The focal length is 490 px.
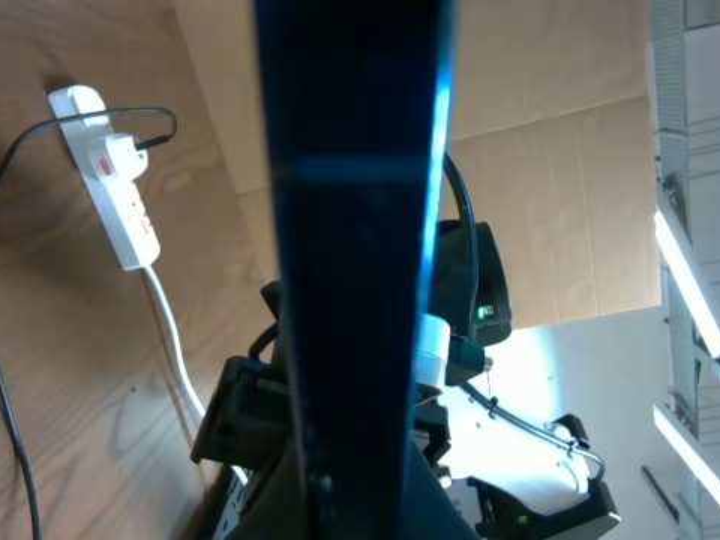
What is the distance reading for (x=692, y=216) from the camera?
2948 millimetres

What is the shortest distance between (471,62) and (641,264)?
0.50 m

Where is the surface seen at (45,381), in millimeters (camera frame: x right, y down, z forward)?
(-276, 98, 423)

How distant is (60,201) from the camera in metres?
0.49

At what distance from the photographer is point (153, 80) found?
0.73 metres

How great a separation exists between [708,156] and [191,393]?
10.622ft

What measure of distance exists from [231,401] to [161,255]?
526 millimetres

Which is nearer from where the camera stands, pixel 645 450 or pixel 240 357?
pixel 240 357

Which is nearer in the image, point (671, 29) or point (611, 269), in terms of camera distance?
point (611, 269)

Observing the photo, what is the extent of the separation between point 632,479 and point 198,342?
4362mm

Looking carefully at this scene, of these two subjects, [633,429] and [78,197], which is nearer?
[78,197]

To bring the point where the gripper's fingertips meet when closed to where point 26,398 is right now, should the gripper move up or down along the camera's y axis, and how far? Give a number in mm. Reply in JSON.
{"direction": "down", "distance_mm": 72}

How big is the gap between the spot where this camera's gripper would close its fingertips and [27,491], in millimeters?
415

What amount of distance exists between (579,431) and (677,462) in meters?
4.38

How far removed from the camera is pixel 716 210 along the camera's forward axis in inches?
114.77

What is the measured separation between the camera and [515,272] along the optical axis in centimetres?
95.6

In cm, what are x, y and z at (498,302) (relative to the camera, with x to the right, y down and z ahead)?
(7.1, 1.7, 25.0)

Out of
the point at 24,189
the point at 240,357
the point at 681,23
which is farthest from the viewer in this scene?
the point at 681,23

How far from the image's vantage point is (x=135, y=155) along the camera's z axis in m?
0.53

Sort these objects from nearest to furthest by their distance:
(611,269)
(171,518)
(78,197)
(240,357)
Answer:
(240,357)
(78,197)
(171,518)
(611,269)

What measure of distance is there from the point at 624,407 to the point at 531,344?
0.93 m

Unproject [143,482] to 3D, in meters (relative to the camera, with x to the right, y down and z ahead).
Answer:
(-0.233, 0.228, 0.518)

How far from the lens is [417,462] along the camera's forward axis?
7.2 cm

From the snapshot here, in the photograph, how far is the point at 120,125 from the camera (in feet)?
2.04

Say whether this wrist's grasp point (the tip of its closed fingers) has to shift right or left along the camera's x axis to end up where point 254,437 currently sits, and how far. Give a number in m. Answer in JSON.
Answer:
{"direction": "left", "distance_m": 0.038}

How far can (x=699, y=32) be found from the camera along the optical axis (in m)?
2.59

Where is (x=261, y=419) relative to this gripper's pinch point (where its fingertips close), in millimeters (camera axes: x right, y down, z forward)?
(-35, 20, 81)
